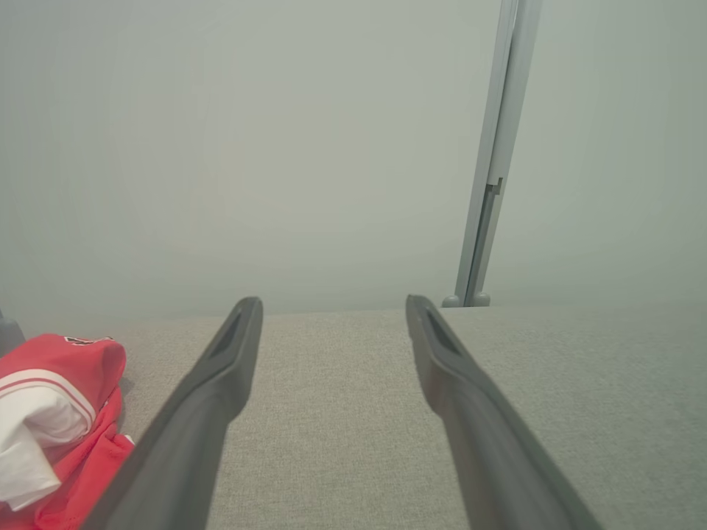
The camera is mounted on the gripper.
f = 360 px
When the spot at pixel (632, 444) and the spot at pixel (400, 191) are compared by distance to the camera, the closer is the spot at pixel (632, 444).
Of the spot at pixel (88, 209) and the spot at pixel (325, 347), the more distant from the viewpoint is the spot at pixel (88, 209).
The z-distance from the camera to the spot at pixel (40, 137) is 22.9 in.
The z-distance from the camera to the spot at pixel (593, 140) is 29.1 in.
The direct distance between the spot at pixel (550, 336) and the spot at pixel (593, 140) works out to 19.9 in.
The spot at pixel (550, 336) appears at a camera distance of 17.8 in.
